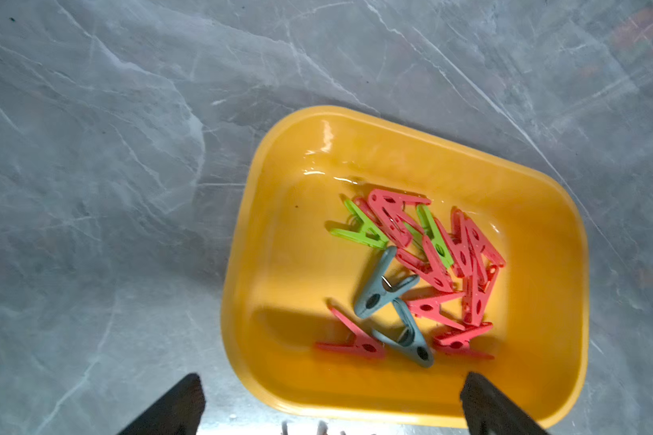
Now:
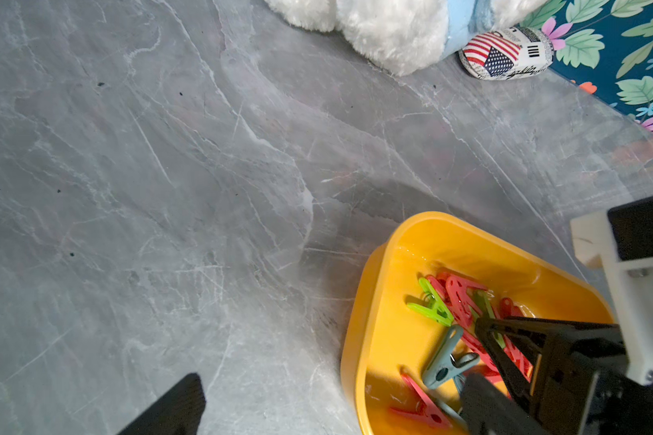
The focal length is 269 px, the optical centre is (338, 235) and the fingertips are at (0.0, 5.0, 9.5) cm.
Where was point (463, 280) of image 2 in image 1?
[398, 195]
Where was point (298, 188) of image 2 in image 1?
[181, 116]
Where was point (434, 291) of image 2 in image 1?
[362, 213]
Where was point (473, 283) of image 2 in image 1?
[412, 198]
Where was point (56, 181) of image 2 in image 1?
out of view
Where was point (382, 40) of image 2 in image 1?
out of view
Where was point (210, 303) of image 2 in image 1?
[88, 258]
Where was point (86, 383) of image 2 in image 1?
out of view
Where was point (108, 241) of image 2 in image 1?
out of view
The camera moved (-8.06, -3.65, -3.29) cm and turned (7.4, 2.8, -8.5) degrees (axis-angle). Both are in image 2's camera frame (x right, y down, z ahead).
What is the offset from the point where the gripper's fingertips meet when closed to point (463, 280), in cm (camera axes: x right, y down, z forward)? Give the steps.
Match in image 1: (398, 195)
Lens distortion: small
With the camera's turn undone = (398, 195) rotated by (-7.4, -2.8, 8.5) degrees = (387, 238)
Parallax in x = 387 − 463 = -76 px
Pixels from centre = 387 − 338 = 49 px
Depth = (focal length × move right − pixels from centre × move ahead) ÷ parallax = (269 × (-8.06) − 49 × (-3.29)) ÷ (-76) = (-2168.14 − (-161.21)) ÷ (-76) = -2006.93 ÷ (-76) = 26.4 cm
Right of the camera ≈ 12.3 cm
Down from the camera ≈ 4.2 cm
From the fingertips = (right, down, depth) − fingertips = (12.3, 4.2, 26.4) − (0.0, 5.0, 9.5) = (12.3, -0.8, 16.9) cm
Between the fingers? no
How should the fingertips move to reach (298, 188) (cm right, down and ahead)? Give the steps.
Match in image 1: (181, 116)
Lens distortion: small
With the camera's turn undone = (181, 116) rotated by (-7.4, -2.8, 8.5) degrees = (188, 131)
Parallax in x = 188 − 298 = -110 px
Pixels from centre = 188 − 338 = -150 px
Depth = (focal length × move right − pixels from centre × move ahead) ÷ parallax = (269 × (-8.06) − (-150) × (-3.29)) ÷ (-110) = (-2168.14 − 493.5) ÷ (-110) = -2661.64 ÷ (-110) = 24.2 cm
Right of the camera ≈ -3.6 cm
Down from the camera ≈ -3.9 cm
From the fingertips = (right, down, depth) − fingertips = (-3.6, -3.9, 24.2) − (0.0, 5.0, 9.5) = (-3.6, -8.9, 14.7) cm
Between the fingers? no
